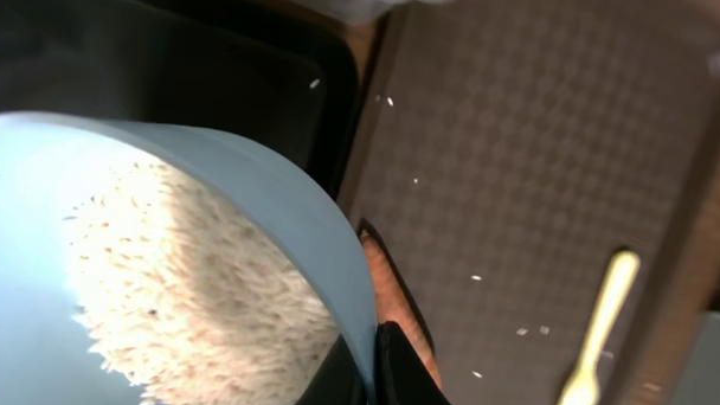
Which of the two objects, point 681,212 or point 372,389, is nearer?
point 372,389

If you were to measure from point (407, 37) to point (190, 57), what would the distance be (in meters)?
0.128

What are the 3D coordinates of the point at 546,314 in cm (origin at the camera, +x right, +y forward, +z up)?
(15.2, 30.8, -9.1)

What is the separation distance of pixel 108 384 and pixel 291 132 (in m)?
0.151

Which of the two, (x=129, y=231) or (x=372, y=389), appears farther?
(x=129, y=231)

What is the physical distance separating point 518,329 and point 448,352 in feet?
0.203

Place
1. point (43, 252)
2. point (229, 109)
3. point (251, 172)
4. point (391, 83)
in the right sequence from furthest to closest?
1. point (391, 83)
2. point (229, 109)
3. point (43, 252)
4. point (251, 172)

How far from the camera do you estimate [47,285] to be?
0.123 metres

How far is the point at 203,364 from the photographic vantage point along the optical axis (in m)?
0.131

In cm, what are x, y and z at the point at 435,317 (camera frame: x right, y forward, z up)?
(5.5, 28.1, -8.5)

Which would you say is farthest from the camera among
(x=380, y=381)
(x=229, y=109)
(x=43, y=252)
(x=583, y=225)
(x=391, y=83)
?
(x=583, y=225)

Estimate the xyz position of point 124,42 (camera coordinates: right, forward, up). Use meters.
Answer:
(-0.123, 0.202, 0.084)

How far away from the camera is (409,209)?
26.1cm

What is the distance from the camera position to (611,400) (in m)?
0.344

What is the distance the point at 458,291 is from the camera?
28.3 cm

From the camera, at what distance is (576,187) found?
292 millimetres

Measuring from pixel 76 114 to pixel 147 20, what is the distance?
2.42 inches

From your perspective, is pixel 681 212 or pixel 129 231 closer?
pixel 129 231

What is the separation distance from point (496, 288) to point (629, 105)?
0.573 feet

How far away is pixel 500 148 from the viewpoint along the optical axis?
27.0 centimetres

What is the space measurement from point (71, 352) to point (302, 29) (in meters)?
0.187

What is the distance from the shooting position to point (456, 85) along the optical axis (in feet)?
0.830

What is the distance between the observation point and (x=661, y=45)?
289 millimetres
